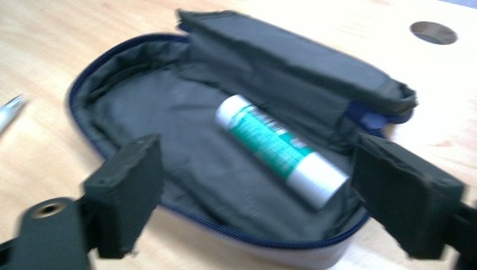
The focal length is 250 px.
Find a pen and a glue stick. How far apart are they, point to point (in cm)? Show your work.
Pen: at (14, 108), depth ~ 21.3 cm
Glue stick: at (315, 178), depth ~ 14.6 cm
Difference in the image plane ~ 24.8 cm
Depth difference = 21.3 - 14.6 = 6.7 cm
Distance = sqrt(difference in the image plane**2 + depth difference**2) = sqrt(24.8**2 + 6.7**2) = 25.7 cm
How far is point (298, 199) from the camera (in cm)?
16.0
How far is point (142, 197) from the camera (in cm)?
7.5
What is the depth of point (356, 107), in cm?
16.0
